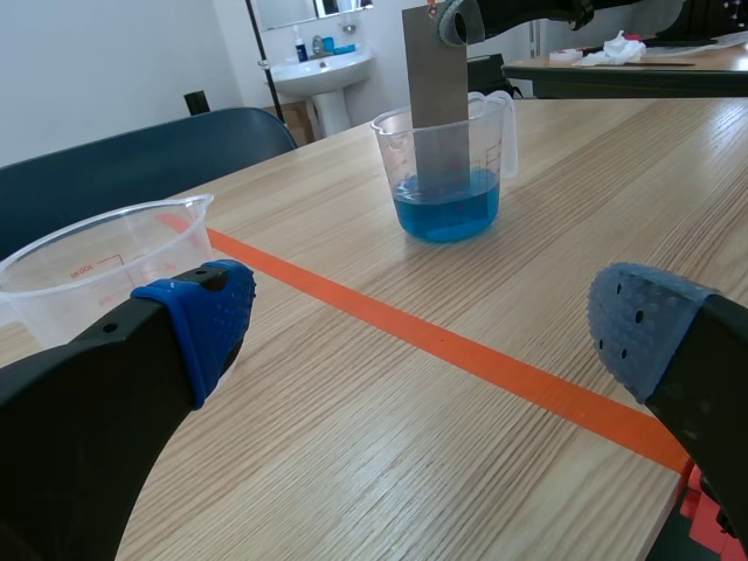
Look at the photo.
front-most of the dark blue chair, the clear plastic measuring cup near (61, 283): the clear plastic measuring cup
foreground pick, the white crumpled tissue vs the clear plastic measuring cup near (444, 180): the clear plastic measuring cup
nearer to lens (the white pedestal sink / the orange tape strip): the orange tape strip
